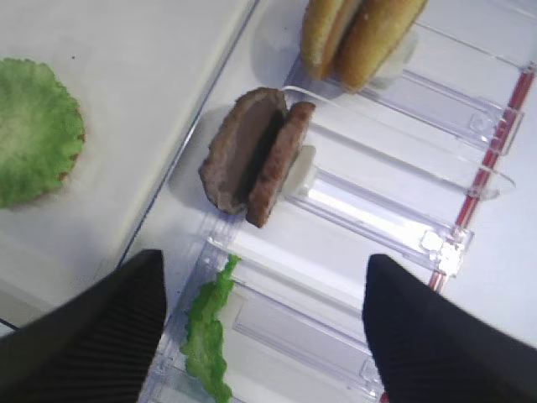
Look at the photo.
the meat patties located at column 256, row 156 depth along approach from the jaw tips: 153 mm.
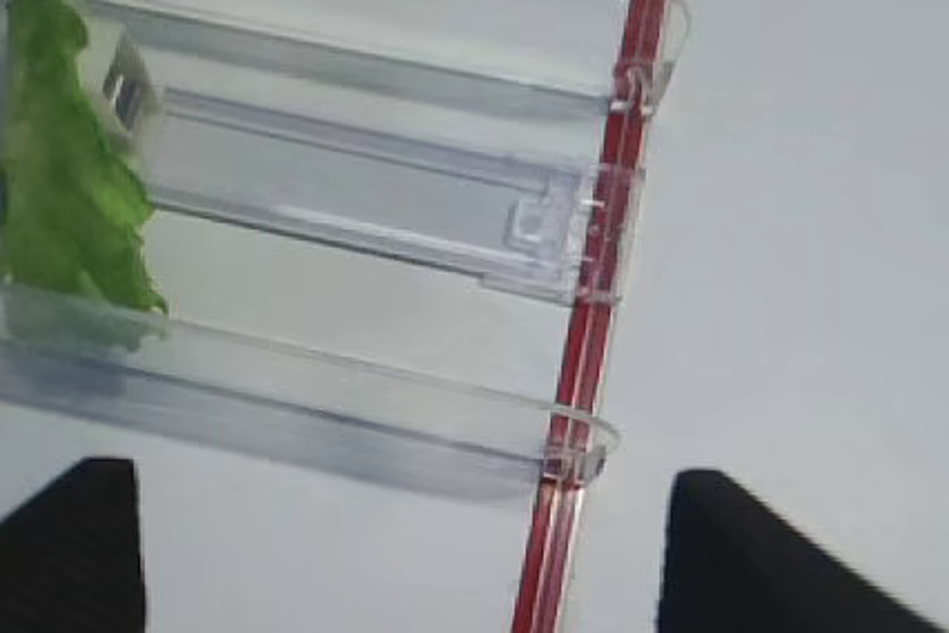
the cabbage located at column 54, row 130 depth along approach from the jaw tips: 112 mm.
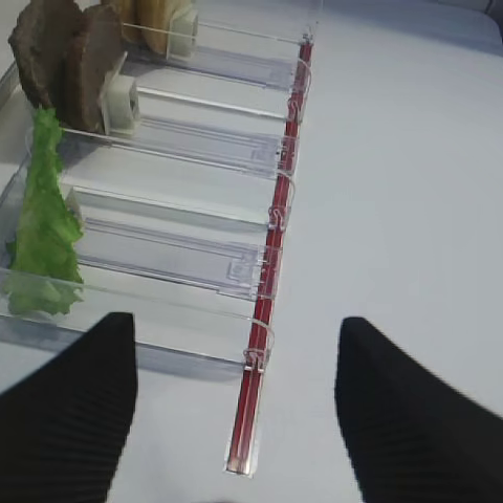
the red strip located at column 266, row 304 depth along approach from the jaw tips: 182 mm.
